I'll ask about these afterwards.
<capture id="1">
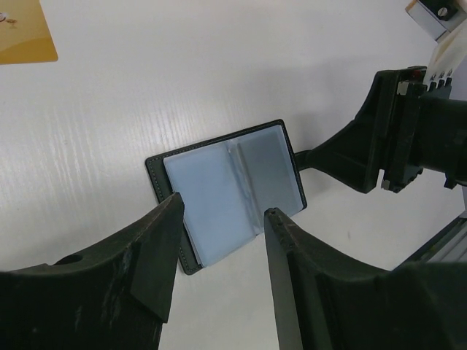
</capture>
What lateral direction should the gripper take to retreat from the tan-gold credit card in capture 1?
Right
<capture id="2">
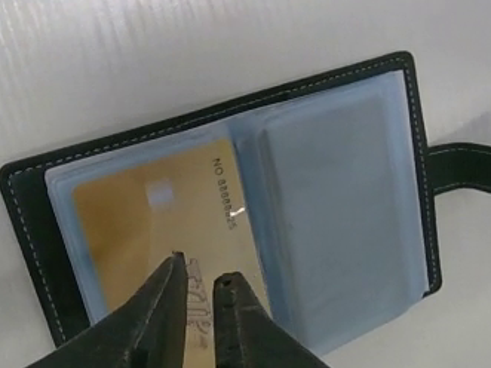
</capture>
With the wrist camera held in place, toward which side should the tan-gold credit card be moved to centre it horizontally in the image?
Right
